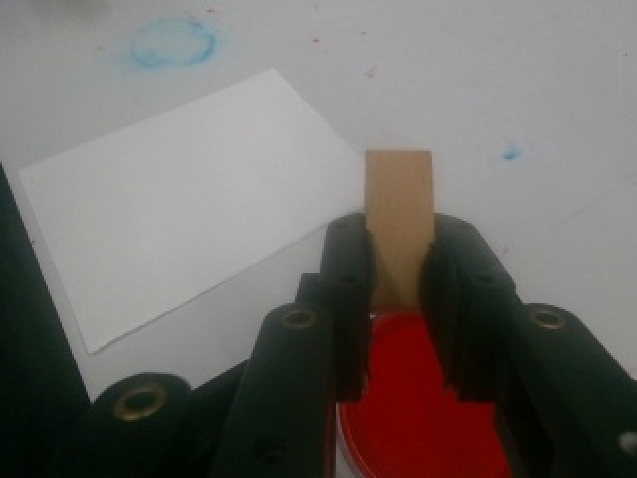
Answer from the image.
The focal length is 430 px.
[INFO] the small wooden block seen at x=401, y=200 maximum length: 3 cm.
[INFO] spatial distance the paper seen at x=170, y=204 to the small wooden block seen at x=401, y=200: 15 cm.
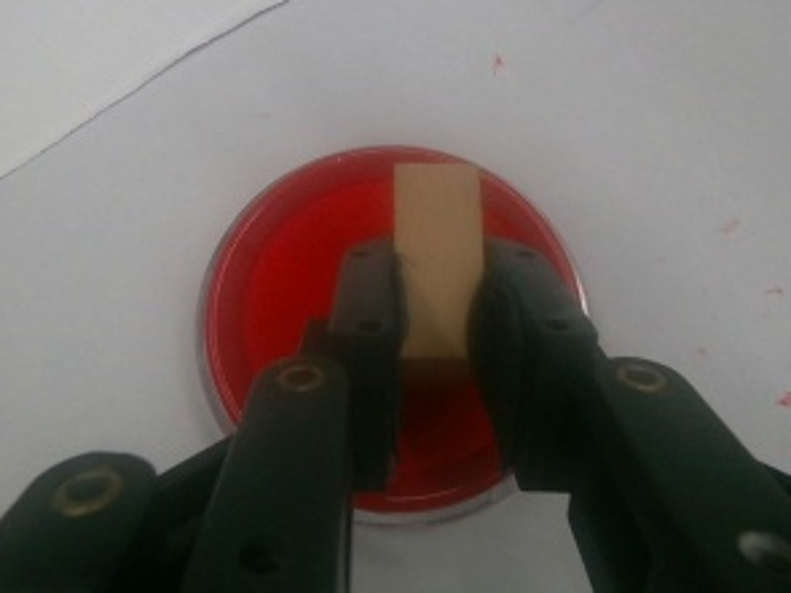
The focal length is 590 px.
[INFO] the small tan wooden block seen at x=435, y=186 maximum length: 3 cm.
